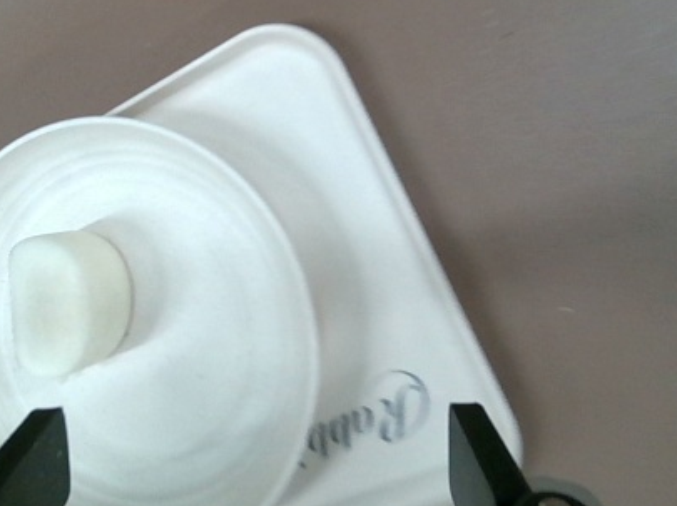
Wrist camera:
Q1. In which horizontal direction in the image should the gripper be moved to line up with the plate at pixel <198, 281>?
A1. left

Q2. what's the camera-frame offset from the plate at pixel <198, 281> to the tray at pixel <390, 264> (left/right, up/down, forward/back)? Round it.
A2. right by 8 cm, then up by 1 cm, then back by 2 cm

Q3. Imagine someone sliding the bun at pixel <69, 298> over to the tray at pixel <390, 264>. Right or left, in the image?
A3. right

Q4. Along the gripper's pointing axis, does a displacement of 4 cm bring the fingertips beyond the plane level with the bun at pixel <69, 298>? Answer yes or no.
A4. no

